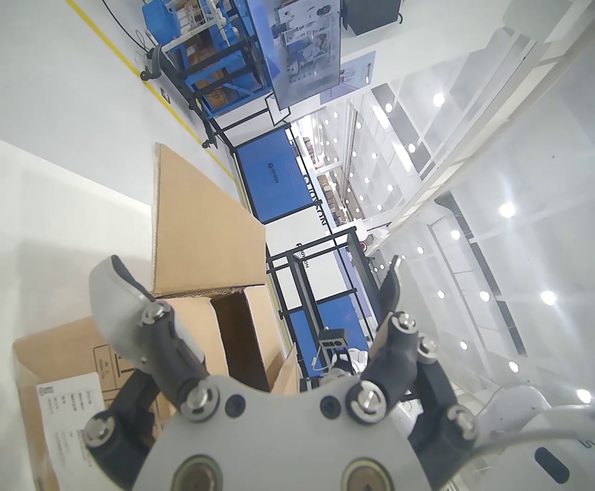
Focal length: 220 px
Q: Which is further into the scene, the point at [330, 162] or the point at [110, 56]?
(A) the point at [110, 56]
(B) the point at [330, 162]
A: (B) the point at [330, 162]
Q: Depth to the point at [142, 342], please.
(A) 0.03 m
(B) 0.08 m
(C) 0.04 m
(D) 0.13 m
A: (B) 0.08 m
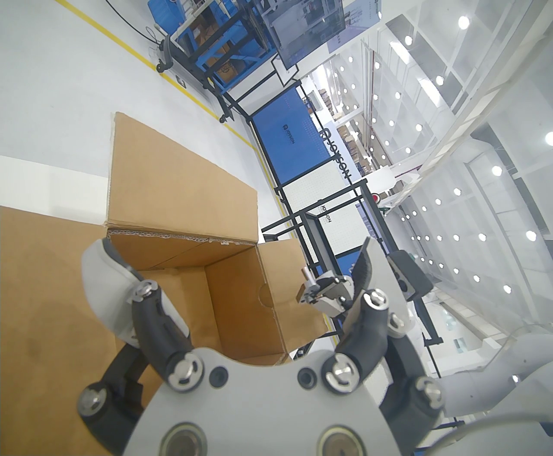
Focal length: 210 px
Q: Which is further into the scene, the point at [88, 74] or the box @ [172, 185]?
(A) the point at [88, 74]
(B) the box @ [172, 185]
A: (A) the point at [88, 74]
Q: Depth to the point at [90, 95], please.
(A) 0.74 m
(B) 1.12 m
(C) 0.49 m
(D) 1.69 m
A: (B) 1.12 m
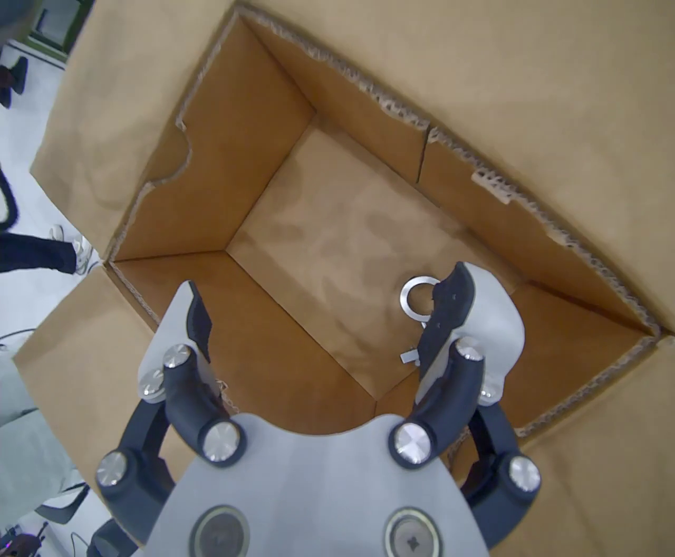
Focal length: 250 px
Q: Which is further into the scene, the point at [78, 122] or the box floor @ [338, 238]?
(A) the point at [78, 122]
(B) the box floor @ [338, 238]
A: (B) the box floor @ [338, 238]
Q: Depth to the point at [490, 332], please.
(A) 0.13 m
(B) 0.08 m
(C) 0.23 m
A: (B) 0.08 m
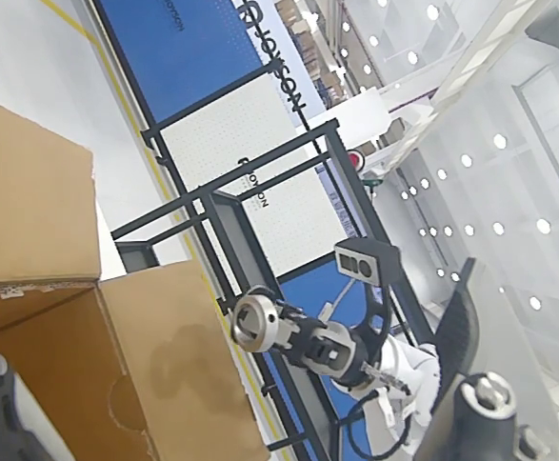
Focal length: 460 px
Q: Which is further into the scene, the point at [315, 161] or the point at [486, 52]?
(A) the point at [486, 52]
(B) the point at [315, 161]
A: (A) the point at [486, 52]
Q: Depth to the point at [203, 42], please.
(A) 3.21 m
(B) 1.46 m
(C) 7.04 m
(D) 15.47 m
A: (A) 3.21 m
